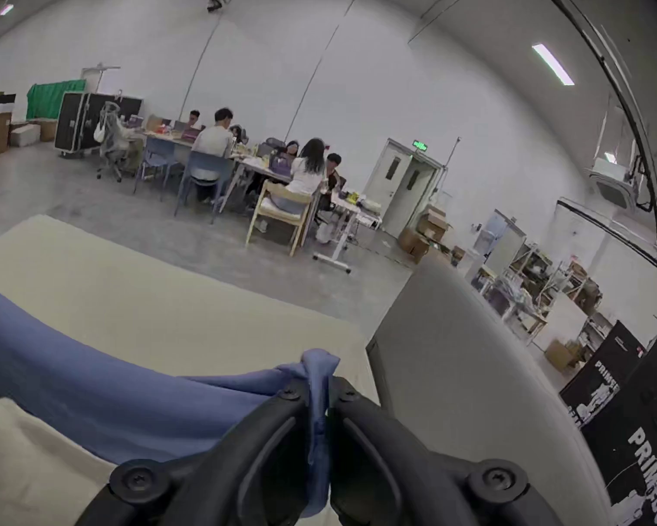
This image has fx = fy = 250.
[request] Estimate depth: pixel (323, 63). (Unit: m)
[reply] roughly 4.179m
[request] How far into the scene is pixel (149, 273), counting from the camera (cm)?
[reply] roughly 85.2cm
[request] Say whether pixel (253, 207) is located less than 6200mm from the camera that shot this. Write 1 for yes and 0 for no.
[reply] 1
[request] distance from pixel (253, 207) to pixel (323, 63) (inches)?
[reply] roughly 141.6in
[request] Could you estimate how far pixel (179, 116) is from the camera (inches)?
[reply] roughly 168.0in
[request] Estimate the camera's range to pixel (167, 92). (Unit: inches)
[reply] roughly 155.3in
